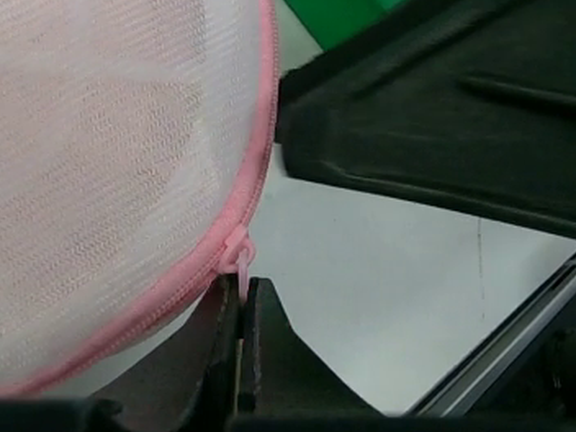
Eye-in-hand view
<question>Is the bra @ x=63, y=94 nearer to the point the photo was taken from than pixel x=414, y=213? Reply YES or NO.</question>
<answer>YES.</answer>
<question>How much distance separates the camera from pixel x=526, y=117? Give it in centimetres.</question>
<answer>12.1</answer>
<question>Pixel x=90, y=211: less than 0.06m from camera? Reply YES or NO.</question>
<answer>NO.</answer>
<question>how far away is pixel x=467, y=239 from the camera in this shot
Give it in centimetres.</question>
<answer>43.5</answer>
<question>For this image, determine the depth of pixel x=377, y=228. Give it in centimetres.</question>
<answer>38.2</answer>
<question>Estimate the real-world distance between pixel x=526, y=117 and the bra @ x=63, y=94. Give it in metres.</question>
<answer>0.088</answer>
